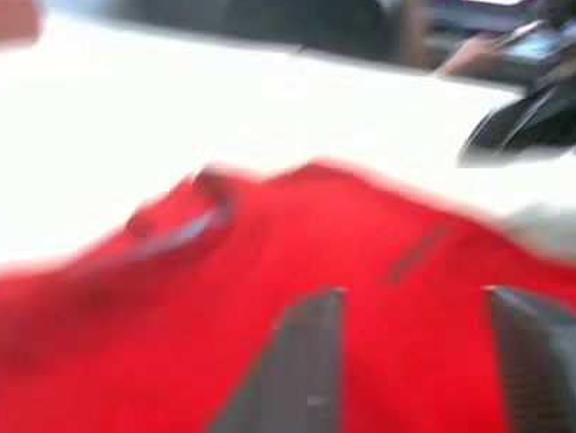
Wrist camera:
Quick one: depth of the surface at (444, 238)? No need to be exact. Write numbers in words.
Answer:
two hundred seventy-two millimetres
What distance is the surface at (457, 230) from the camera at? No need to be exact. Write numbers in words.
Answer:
two hundred seventy-eight millimetres
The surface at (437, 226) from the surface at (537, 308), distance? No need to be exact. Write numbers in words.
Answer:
two hundred eight millimetres
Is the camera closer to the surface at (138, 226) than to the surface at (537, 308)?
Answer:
no
